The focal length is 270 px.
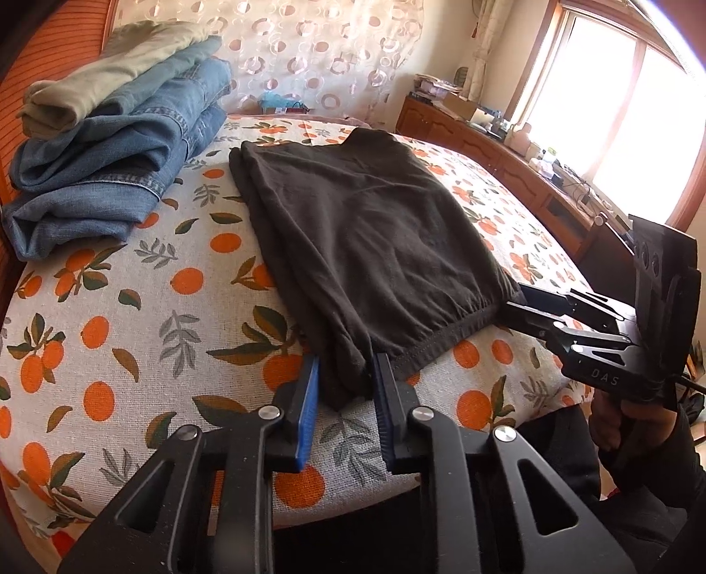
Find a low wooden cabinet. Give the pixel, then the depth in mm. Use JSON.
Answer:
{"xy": [508, 150], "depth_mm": 1260}

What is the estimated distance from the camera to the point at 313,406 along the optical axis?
8.9 centimetres

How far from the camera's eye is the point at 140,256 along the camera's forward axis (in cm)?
14.3

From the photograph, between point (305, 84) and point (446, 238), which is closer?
point (446, 238)

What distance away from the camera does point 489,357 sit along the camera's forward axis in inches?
6.51

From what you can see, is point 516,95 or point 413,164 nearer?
point 413,164

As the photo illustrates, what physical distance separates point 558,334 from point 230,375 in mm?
199

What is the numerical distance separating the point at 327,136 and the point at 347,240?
270 millimetres

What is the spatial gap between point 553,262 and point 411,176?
25.4 centimetres

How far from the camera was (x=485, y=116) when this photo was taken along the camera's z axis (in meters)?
1.422

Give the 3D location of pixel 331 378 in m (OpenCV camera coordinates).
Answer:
(-0.007, 0.038, 0.124)

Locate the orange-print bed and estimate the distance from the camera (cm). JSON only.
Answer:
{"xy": [133, 309], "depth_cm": 12.0}

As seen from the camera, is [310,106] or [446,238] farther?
[310,106]

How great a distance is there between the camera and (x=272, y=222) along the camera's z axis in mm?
180

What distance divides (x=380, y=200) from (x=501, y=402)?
0.180m

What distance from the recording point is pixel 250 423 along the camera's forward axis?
0.069 metres

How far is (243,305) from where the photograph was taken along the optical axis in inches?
5.67

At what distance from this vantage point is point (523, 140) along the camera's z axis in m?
1.311

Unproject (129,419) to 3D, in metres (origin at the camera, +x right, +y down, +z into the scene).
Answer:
(-0.101, 0.057, 0.086)
